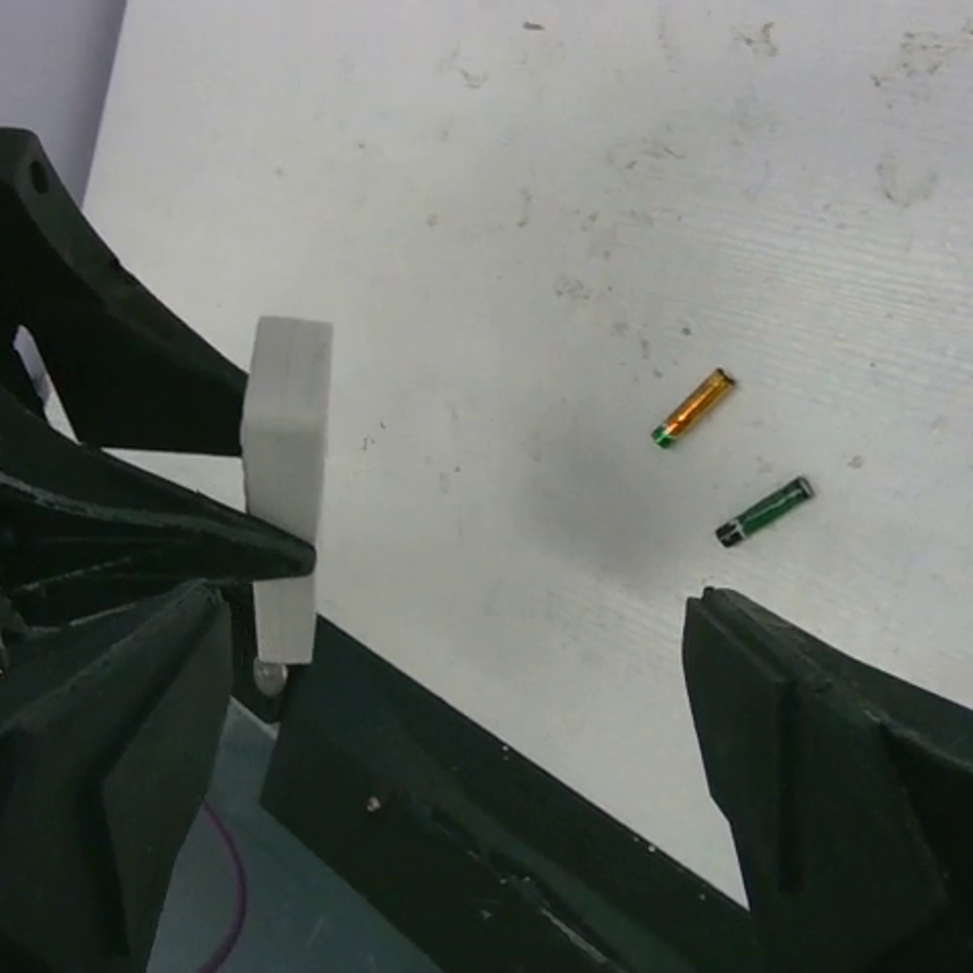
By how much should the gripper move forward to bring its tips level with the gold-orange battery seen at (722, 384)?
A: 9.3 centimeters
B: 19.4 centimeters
B
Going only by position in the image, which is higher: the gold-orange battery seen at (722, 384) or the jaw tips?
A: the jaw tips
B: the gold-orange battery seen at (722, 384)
B
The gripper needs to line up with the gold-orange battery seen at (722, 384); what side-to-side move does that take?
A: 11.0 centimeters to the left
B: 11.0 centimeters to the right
B
